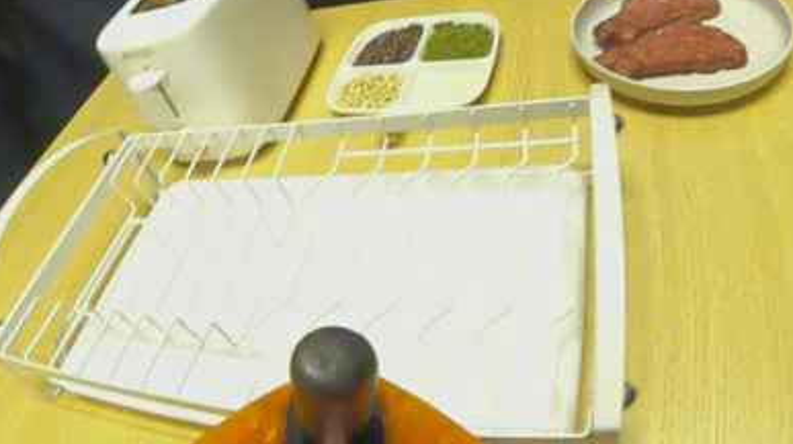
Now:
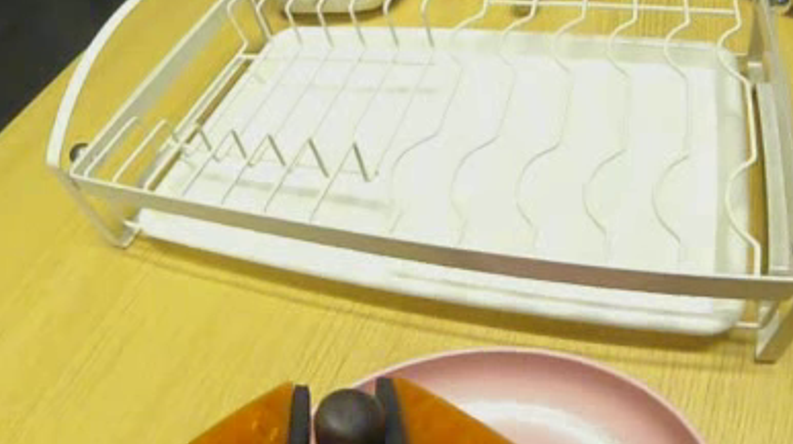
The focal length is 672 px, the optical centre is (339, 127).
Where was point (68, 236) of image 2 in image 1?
[5, 389]
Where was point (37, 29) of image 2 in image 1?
out of view
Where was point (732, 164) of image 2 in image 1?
[558, 307]
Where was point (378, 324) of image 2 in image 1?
out of view
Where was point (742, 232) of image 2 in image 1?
[566, 375]
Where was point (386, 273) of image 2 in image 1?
hidden
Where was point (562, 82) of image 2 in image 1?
[415, 222]
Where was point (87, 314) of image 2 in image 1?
out of view
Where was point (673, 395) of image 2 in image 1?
out of view
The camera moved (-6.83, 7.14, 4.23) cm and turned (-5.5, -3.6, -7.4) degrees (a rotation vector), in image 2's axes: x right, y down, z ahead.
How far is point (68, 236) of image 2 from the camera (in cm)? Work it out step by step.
In image 1: (5, 389)
Lens distortion: too large to triangulate
Estimated depth ≈ 43.3 cm
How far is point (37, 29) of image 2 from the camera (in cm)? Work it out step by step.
In image 1: out of view, so can't triangulate
Estimated depth ≈ 97.2 cm
